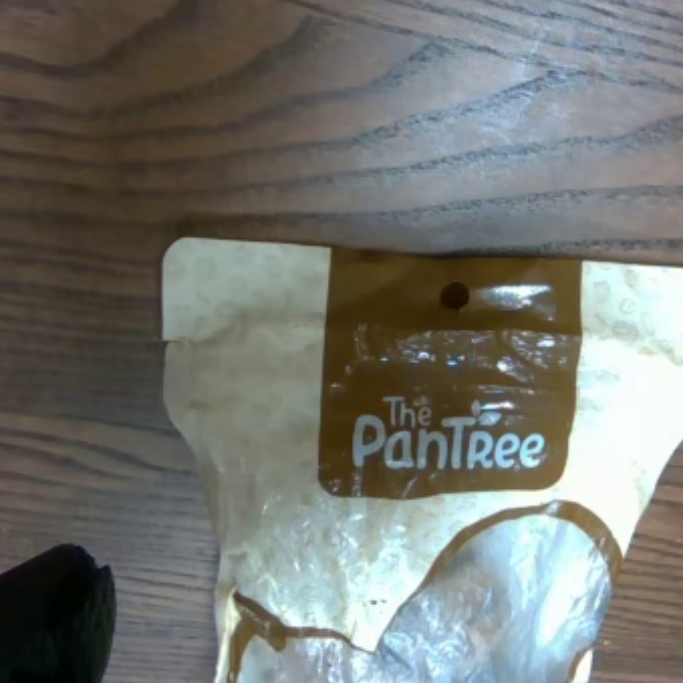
Please say distance from gripper finger tip until the packet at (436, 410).
0.081 meters
